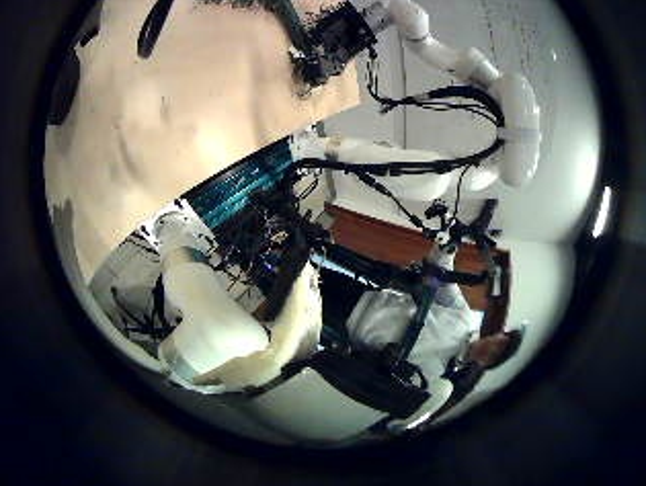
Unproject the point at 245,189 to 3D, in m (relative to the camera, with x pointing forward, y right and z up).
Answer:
(0.387, -0.217, 0.128)

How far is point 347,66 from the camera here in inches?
13.10

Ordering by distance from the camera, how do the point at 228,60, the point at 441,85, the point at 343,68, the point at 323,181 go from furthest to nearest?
the point at 323,181 > the point at 441,85 > the point at 343,68 > the point at 228,60

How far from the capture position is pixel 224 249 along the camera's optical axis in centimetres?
47.0

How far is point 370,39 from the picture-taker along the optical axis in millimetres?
140

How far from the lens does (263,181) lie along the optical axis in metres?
0.42

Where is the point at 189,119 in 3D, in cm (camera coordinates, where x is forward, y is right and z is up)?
(16.1, -25.2, 18.0)

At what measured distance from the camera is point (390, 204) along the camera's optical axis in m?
1.55

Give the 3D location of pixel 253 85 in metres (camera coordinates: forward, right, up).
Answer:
(0.192, -0.164, 0.312)

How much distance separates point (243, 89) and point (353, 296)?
88.6cm

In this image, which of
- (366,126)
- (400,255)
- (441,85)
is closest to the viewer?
(441,85)

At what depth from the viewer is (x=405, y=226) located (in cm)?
157.5

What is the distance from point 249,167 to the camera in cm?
35.5

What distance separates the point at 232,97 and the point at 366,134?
118.2 cm

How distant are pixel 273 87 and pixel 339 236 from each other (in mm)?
1655

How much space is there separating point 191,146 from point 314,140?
0.34 metres

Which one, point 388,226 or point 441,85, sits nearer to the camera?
point 441,85

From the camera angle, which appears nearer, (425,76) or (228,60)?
(228,60)

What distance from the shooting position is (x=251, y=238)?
49.0 centimetres

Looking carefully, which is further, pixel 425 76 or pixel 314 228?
pixel 425 76

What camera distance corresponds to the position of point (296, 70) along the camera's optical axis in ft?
0.75

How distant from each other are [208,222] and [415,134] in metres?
1.29

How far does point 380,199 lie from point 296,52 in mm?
1570
